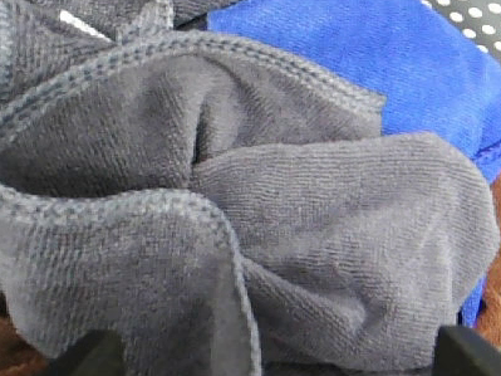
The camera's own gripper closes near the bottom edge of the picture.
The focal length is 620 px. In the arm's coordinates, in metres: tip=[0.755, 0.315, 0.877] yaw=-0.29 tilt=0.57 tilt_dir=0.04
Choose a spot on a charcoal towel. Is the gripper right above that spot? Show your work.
Charcoal towel: at (291, 225)
Where the gripper would land: (235, 344)
Error right in the picture ≈ 0.044 m
Error up in the picture ≈ 0.013 m
Picture right, in the arm's axes = (cos(yaw), sin(yaw)) = (cos(-0.29), sin(-0.29)) = (0.958, -0.286)
Picture up, in the arm's axes = (-sin(yaw), cos(yaw)) = (0.286, 0.958)
Move = error right × picture right + error up × picture up = 0.044 × (0.958, -0.286) + 0.013 × (0.286, 0.958) = (0.046, 0.000) m
New position = tip + move = (0.755, 0.315) + (0.046, 0.000) = (0.801, 0.315) m
Length of the move = √(0.046² + 0.000²) = 0.046 m
Lined up (within 0.02 m)? 0.046 ≥ 0.02, so no
